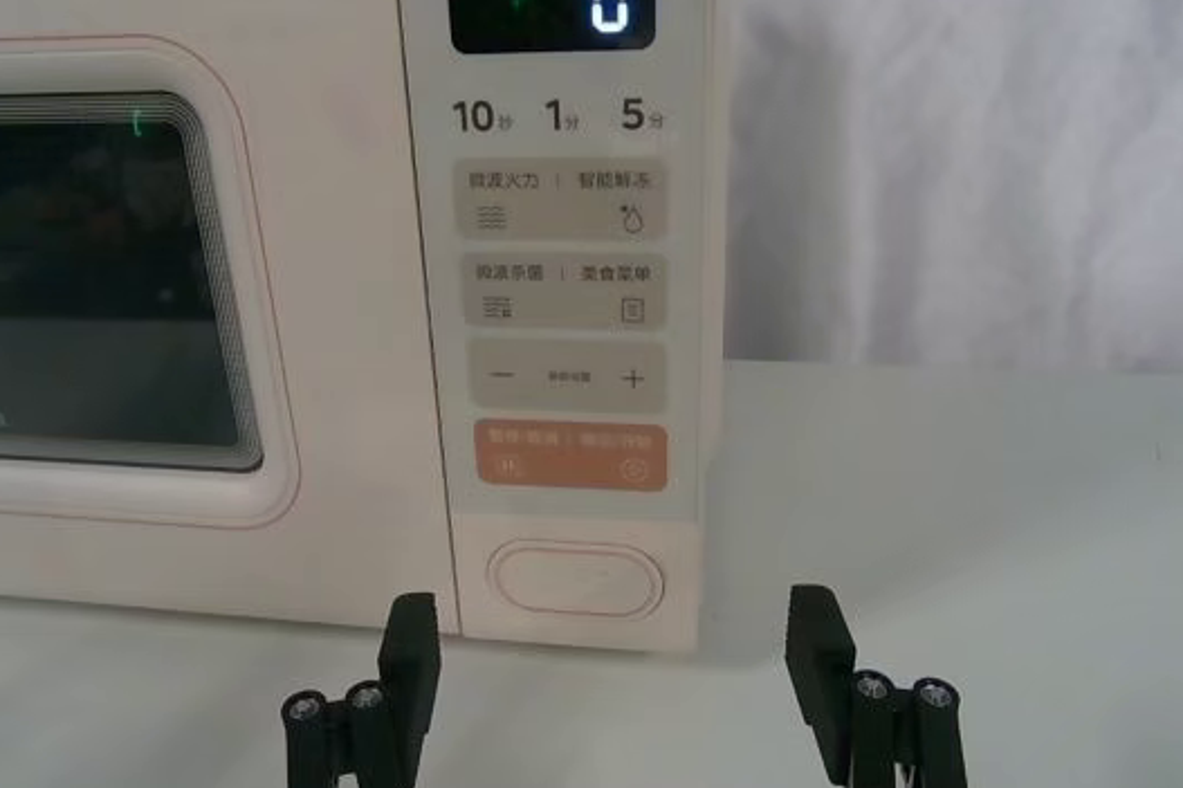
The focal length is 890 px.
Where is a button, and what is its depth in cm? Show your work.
Location: (544, 575)
Endpoints: (489, 573), (664, 585)
Size in pixels = √((664 - 489)² + (585 - 573)²) = 175 px
Physical size ≈ 5.7 cm
Depth = focal length · physical size / size in pixels = 890 · 5.7 / 175 = 29.0 cm
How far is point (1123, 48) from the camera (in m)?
0.53
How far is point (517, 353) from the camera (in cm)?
26.1
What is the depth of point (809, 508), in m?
0.40
